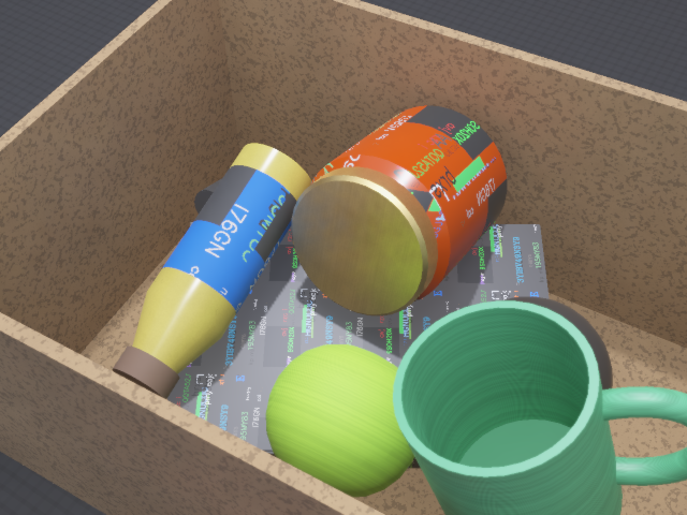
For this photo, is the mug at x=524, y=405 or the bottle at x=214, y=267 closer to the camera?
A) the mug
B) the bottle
A)
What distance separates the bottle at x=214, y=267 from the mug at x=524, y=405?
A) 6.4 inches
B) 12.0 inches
A)
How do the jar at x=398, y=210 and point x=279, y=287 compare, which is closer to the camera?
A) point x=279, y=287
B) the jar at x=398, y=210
B)
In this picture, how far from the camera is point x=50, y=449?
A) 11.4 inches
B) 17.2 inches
B)
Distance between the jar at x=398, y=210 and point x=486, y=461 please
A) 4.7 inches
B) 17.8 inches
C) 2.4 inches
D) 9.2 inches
A)
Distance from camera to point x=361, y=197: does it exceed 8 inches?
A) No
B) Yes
B)
